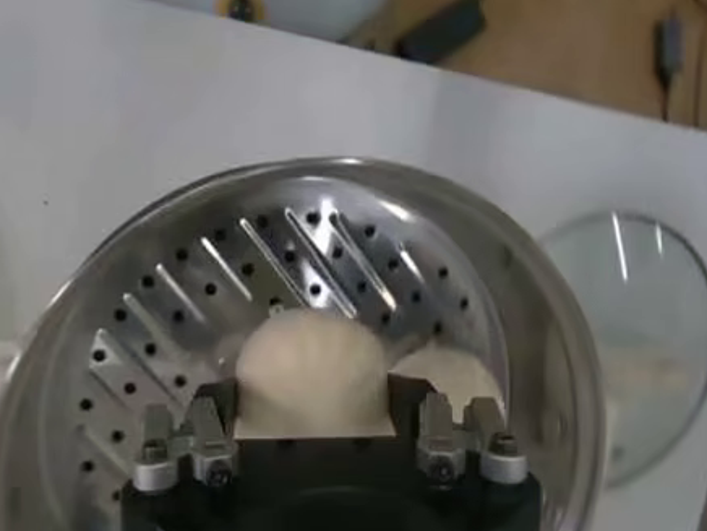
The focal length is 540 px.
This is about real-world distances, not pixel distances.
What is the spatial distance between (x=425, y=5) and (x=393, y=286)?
1.114 metres

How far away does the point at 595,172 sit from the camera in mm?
535

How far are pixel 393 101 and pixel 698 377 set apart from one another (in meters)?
0.461

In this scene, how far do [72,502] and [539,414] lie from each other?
0.273 m

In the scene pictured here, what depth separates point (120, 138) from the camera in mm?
394

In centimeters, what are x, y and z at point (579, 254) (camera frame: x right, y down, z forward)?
(21.8, -1.1, 54.4)

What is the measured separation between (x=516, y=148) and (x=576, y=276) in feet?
0.472

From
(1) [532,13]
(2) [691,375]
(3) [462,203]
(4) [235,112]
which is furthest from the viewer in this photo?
(1) [532,13]

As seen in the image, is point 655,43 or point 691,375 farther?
point 655,43

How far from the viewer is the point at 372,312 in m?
0.322

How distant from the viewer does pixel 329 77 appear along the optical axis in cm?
43.9

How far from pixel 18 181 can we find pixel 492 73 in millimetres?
1159

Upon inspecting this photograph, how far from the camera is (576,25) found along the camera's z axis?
1.363 metres

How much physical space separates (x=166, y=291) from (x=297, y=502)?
6.87 inches

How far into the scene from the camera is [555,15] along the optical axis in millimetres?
1344

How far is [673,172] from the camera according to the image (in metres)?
0.565

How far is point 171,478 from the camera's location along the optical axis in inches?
5.51

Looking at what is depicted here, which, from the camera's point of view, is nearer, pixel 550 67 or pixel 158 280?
pixel 158 280

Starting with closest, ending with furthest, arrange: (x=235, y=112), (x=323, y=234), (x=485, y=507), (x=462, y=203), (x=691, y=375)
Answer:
(x=485, y=507) < (x=462, y=203) < (x=323, y=234) < (x=235, y=112) < (x=691, y=375)

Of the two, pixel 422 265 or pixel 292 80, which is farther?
pixel 292 80

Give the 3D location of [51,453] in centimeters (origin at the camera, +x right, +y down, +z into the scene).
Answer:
(-15.9, 9.9, 26.3)

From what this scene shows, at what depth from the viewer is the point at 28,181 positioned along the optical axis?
1.234 ft

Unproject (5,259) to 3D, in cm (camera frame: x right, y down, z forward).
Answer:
(-26.3, -0.5, 37.8)
